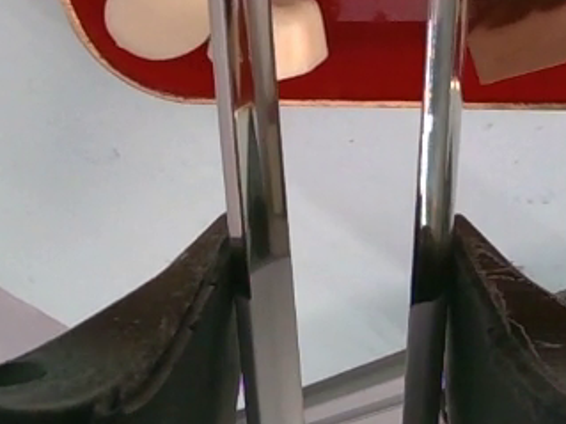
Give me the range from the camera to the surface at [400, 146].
252 millimetres
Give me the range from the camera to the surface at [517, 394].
72 millimetres
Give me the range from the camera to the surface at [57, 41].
252 millimetres
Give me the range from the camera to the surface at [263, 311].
129 millimetres
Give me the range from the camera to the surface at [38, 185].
314 millimetres
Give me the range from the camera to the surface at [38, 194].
319 millimetres
